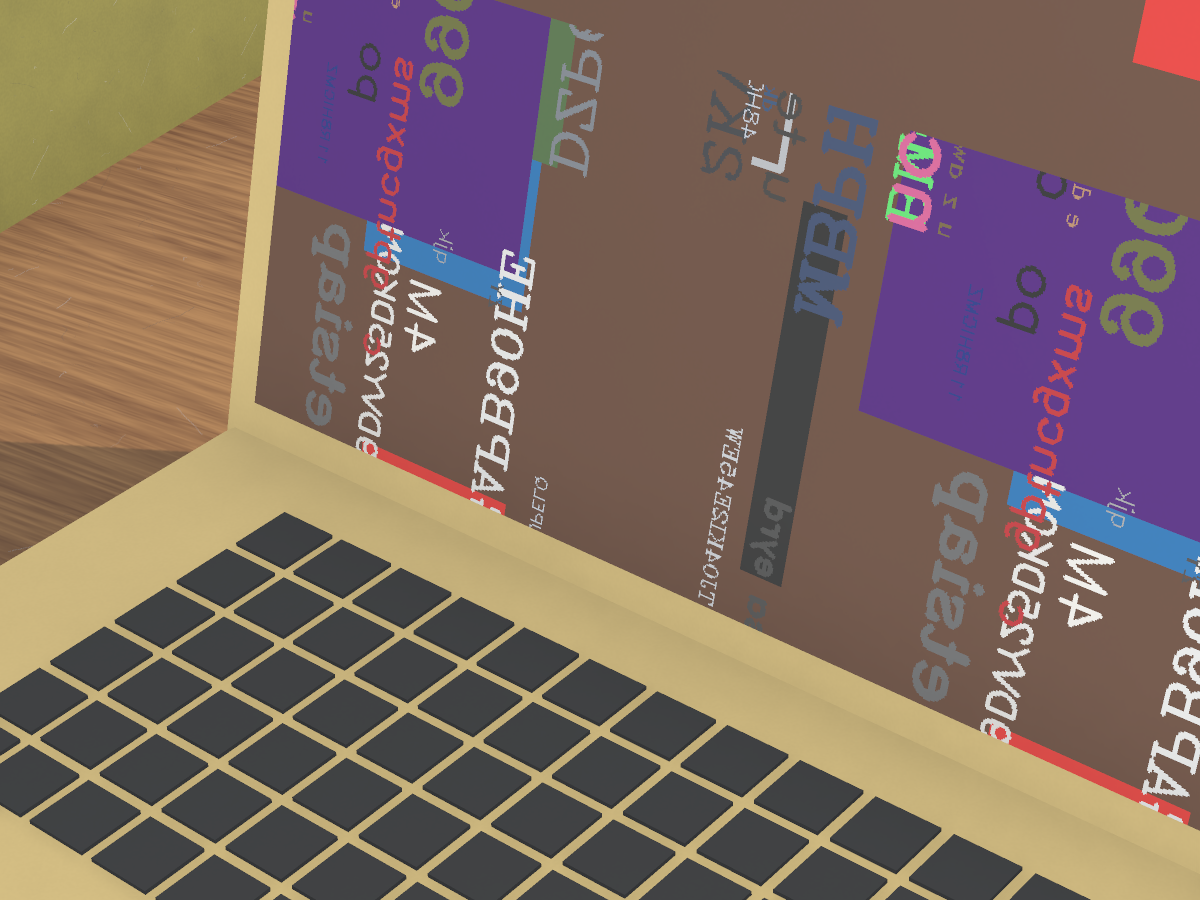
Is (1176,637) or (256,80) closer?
(1176,637)

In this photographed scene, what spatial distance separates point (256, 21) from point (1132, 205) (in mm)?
431

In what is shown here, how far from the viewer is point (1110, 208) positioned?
50.7cm

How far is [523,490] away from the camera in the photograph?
615 millimetres

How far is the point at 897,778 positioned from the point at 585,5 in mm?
178

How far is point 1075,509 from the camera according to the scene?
0.52 m

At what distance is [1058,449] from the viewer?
1.720ft

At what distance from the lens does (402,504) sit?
641mm

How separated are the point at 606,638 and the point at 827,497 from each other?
0.07 metres

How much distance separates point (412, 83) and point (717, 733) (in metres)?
0.17

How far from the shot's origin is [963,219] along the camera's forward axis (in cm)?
52.7

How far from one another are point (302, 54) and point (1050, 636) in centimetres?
22.9

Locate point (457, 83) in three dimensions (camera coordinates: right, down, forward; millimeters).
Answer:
(-32, -83, 603)

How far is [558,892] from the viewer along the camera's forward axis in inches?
20.63

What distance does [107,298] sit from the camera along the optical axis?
0.76 m

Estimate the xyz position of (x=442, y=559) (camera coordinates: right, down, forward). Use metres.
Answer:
(-0.037, 0.025, 0.622)

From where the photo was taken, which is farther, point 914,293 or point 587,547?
point 587,547

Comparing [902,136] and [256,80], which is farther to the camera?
[256,80]

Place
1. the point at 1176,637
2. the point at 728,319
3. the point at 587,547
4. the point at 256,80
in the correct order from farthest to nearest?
1. the point at 256,80
2. the point at 587,547
3. the point at 728,319
4. the point at 1176,637

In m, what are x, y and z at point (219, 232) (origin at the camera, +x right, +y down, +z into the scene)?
(-0.112, -0.064, 0.786)

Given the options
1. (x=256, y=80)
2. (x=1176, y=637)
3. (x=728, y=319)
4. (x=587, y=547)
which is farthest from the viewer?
(x=256, y=80)

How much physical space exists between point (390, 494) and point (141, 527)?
0.06 meters

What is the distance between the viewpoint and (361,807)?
0.55 metres
